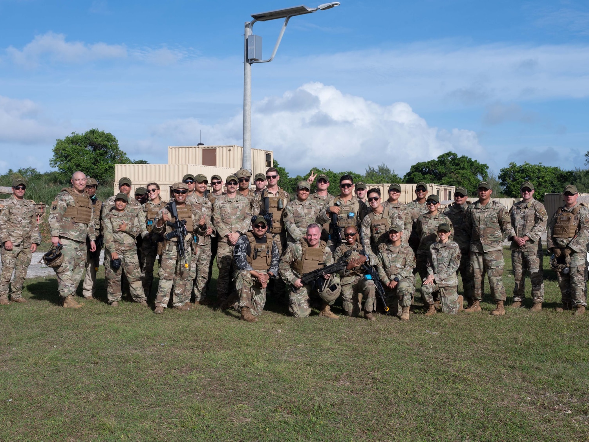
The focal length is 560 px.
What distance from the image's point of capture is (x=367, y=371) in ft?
19.0

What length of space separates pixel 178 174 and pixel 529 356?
72.6 feet

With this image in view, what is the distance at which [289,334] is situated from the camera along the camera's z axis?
737 cm

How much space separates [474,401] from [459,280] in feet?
23.8

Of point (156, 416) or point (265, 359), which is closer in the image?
point (156, 416)

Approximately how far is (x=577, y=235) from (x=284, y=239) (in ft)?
15.5

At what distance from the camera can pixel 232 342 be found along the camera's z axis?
6990 mm

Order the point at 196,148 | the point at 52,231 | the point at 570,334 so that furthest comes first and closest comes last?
1. the point at 196,148
2. the point at 52,231
3. the point at 570,334

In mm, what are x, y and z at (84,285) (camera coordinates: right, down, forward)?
(-3601, 1100, 9875)

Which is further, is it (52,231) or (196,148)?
(196,148)

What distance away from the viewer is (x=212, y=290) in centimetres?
1104

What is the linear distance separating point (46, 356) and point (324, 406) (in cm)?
338

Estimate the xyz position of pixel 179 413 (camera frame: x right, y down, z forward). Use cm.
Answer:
(-97, 162, 479)

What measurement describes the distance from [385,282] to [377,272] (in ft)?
0.69

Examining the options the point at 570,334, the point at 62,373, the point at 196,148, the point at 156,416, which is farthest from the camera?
the point at 196,148

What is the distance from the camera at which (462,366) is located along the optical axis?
5.92 metres

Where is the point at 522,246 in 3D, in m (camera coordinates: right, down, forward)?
(3.68, 0.42, 8.86)

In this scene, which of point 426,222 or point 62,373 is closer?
point 62,373

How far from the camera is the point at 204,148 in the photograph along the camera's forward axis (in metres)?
29.2

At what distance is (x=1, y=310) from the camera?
29.6 ft

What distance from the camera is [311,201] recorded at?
916 cm

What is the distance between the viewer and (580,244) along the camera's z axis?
334 inches

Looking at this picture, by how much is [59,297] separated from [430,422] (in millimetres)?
7658
